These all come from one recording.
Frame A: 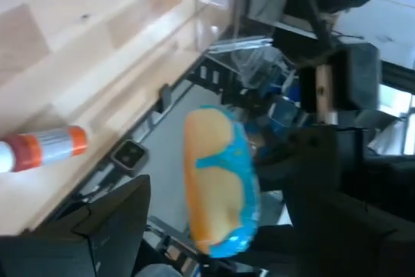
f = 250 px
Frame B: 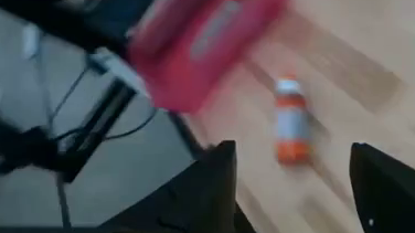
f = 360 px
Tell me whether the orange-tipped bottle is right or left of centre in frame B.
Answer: right
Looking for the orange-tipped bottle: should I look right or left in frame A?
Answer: left
